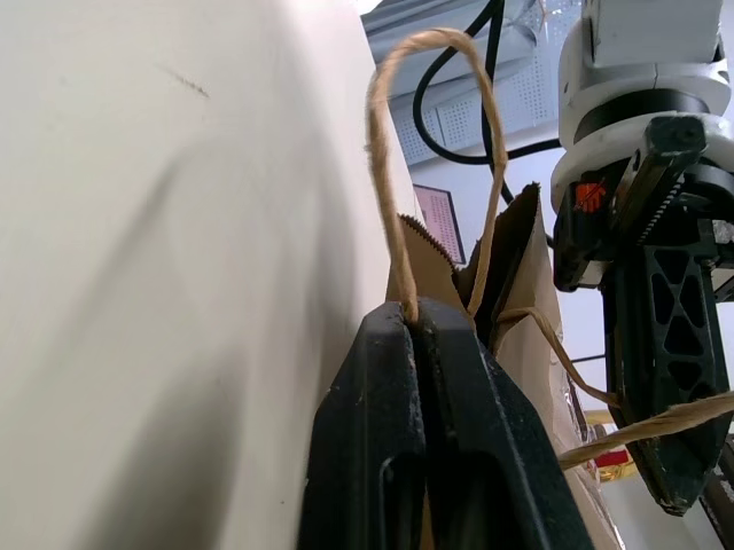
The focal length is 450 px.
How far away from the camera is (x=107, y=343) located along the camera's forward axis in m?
0.078

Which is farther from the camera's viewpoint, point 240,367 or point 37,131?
point 240,367

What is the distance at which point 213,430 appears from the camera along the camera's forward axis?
9.9 cm

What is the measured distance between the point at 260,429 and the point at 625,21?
0.179 meters

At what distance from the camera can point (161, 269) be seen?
95 mm

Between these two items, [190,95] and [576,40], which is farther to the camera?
[576,40]

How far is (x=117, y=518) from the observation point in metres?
0.073

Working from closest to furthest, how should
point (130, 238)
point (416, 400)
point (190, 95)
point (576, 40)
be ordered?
point (416, 400) < point (130, 238) < point (190, 95) < point (576, 40)

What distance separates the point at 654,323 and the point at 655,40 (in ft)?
0.333

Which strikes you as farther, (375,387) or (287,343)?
(287,343)

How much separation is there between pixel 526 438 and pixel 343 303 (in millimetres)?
152

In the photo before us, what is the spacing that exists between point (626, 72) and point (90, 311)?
0.180 meters

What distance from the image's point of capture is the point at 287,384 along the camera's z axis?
0.136 m

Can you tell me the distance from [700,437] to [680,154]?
72mm

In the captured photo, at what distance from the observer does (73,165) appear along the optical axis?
3.22 inches

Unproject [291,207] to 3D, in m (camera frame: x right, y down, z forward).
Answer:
(-0.027, -0.026, 0.180)

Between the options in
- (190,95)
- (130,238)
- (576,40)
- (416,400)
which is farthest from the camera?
(576,40)

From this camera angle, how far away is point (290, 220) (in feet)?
0.572

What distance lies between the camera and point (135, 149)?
98 mm

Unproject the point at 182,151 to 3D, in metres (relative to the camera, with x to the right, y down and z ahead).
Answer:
(-0.045, -0.031, 0.115)

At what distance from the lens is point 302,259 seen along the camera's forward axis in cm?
17.4

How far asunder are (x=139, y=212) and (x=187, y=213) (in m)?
0.016

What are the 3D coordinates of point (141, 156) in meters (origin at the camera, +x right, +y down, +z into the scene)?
(-0.048, -0.026, 0.099)
